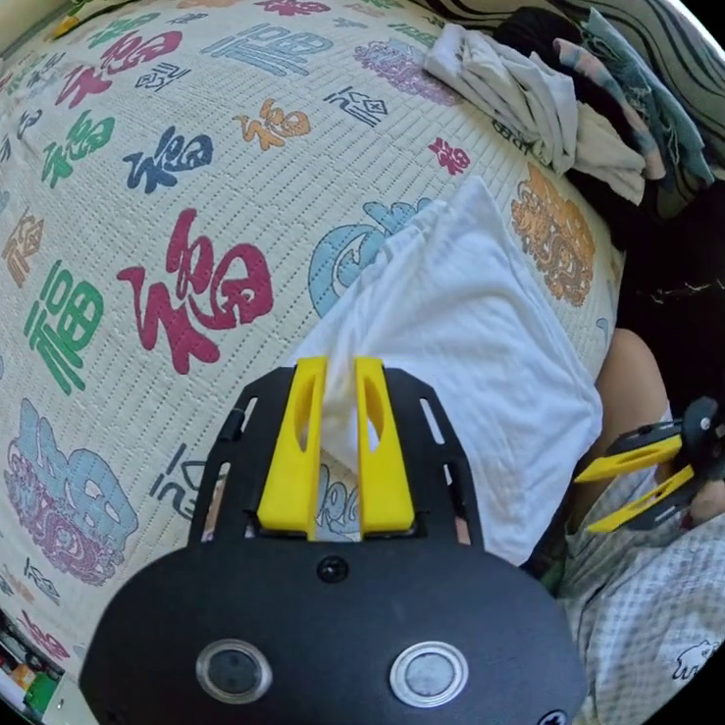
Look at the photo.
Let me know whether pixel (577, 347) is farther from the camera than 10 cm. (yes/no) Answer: yes
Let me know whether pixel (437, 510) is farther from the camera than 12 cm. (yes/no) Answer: no
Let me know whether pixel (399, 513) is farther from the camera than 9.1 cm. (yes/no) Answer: no
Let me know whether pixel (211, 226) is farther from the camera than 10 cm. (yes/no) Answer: yes
